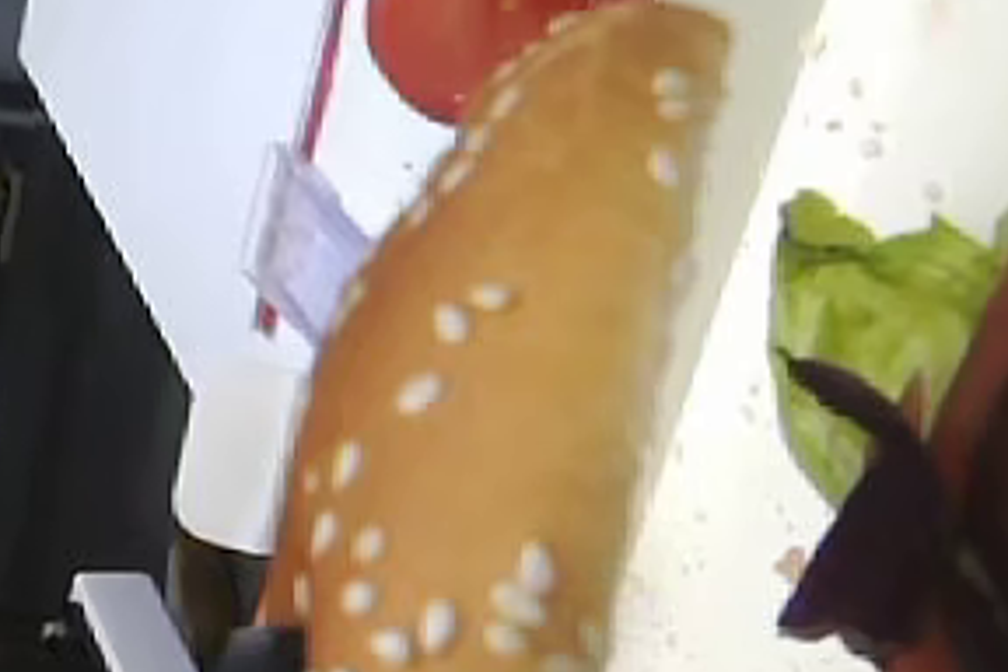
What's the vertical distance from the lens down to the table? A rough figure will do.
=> It's 155 mm up.
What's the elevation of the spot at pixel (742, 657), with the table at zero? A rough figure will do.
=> Its height is 0 mm.
